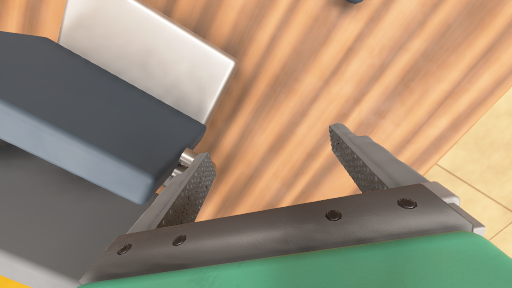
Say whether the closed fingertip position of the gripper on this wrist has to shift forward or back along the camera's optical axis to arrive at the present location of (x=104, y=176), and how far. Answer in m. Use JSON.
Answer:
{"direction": "back", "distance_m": 0.029}

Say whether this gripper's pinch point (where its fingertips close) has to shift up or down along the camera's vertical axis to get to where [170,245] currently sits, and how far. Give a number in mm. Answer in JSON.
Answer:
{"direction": "down", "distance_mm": 27}

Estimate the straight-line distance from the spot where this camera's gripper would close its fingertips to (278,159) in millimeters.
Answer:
181

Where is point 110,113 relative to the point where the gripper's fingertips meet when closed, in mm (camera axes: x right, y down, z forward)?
(-146, -35, 14)

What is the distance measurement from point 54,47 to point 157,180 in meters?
0.235

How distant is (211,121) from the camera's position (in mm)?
346

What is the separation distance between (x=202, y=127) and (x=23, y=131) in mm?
164

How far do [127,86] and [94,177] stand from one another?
15.4 cm

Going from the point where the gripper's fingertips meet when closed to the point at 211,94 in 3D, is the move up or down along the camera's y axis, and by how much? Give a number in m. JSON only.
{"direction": "up", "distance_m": 0.074}

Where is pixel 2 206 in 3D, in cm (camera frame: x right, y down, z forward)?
(-26.1, 6.4, 22.1)

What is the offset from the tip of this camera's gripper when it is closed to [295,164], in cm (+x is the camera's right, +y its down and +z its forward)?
(5.6, 2.8, 17.9)

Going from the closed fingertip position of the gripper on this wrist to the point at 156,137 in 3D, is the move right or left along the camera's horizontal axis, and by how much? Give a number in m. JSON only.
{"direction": "left", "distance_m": 0.107}

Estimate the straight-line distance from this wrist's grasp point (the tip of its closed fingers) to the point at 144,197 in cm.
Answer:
10.4

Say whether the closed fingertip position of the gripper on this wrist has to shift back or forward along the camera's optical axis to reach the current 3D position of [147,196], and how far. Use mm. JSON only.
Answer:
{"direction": "back", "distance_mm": 21}

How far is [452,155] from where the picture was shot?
1.228 m

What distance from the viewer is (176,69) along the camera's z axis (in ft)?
0.926

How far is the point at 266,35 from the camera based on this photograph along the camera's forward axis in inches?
11.80

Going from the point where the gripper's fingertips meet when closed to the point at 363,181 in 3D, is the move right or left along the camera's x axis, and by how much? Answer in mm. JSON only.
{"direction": "right", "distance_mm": 47}

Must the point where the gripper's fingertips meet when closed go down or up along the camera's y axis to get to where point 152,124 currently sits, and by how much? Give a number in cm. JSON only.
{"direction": "up", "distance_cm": 2.7}

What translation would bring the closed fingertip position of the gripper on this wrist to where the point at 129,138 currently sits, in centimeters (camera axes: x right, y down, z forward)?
(-11.9, -1.1, -0.3)
